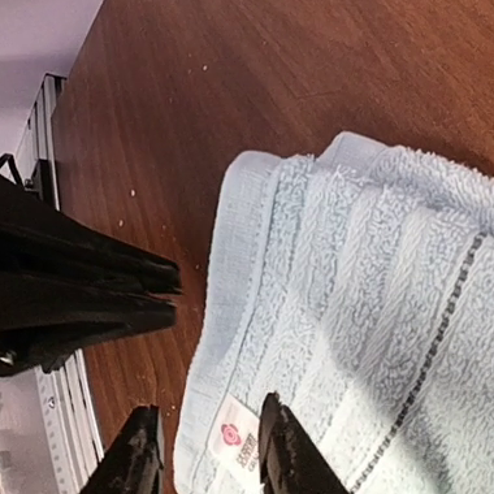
TCP correction for the light blue terry towel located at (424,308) - right: 4.8 cm and up: 2.7 cm
gripper lateral delta to the label located at (233,442) - right: 0.8 cm
jaw tips to the label located at (233,442) forward along the gripper's axis - 2.7 cm
up/down move to align with the label located at (233,442) (tool frame) - down: 4.8 cm
axial distance tip to the light blue terry towel - 0.8 cm
